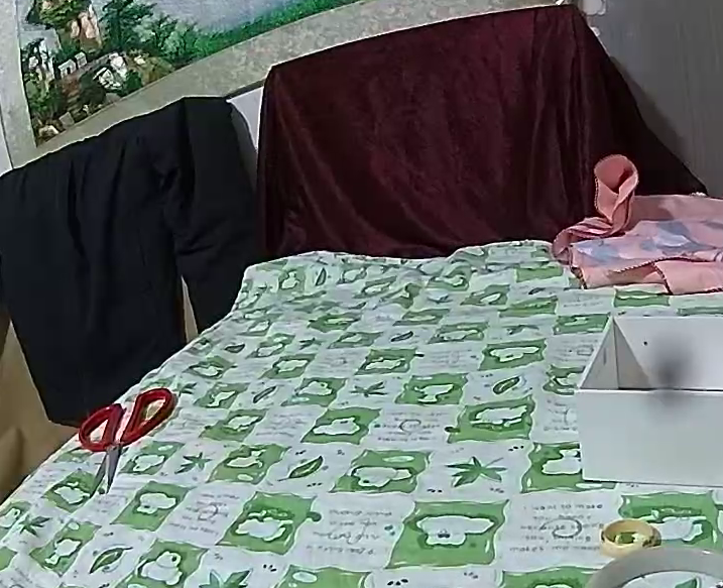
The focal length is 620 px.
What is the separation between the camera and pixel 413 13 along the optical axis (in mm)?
857

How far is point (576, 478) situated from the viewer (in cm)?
26.0

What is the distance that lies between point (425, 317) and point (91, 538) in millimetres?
331

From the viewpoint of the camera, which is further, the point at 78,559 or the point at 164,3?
the point at 164,3

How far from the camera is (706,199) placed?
735 millimetres

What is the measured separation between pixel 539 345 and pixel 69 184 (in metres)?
0.867

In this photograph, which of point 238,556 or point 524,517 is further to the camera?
point 238,556

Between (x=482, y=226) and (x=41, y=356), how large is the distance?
0.765 meters

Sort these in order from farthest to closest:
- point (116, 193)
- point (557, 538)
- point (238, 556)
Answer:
point (116, 193), point (238, 556), point (557, 538)

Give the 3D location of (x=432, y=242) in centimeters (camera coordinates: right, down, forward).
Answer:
(8.3, -6.3, 75.1)

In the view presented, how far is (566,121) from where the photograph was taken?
656 mm

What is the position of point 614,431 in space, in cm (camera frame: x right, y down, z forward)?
(10.9, 5.8, 24.7)

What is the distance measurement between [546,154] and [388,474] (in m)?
0.485

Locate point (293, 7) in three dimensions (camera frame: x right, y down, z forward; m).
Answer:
(-0.130, -0.461, 0.924)

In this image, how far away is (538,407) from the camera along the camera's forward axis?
0.333 m

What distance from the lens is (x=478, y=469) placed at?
0.288 meters

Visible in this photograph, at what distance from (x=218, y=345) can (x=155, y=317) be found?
0.417 metres

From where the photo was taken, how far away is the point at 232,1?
3.145 feet

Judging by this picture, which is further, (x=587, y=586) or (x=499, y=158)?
(x=499, y=158)

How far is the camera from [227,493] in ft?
1.068

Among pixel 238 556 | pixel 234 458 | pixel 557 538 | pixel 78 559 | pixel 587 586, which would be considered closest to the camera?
pixel 587 586

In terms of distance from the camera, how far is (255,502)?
1.007ft

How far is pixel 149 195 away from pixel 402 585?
33.87 inches
